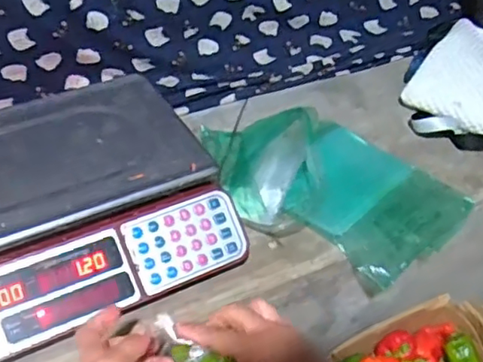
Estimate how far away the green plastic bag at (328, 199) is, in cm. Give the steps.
Edges: (202, 127), (426, 256)
True size ≈ 34.1 cm
Size in pixels = √((426 − 202)² + (256 − 127)²) = 258 px
Focal length ≈ 590 px
Distance from the camera = focal length × true size / size in pixels = 590 × 34.1 / 258 = 78.0 cm
